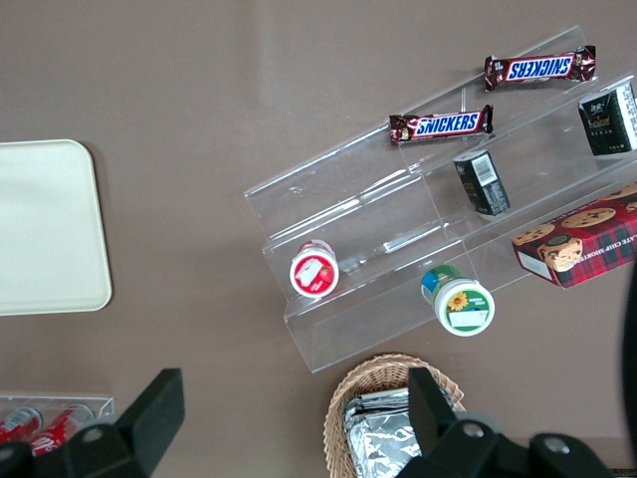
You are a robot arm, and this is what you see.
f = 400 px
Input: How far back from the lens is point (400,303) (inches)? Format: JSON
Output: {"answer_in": 21.2}
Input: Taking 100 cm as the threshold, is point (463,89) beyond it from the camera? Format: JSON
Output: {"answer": false}
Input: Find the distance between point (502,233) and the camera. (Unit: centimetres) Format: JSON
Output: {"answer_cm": 54.9}
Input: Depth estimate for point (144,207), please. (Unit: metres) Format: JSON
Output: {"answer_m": 0.580}
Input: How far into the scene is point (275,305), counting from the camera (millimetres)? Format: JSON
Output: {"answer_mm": 609}
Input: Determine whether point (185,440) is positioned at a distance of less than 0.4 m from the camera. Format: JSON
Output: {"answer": false}
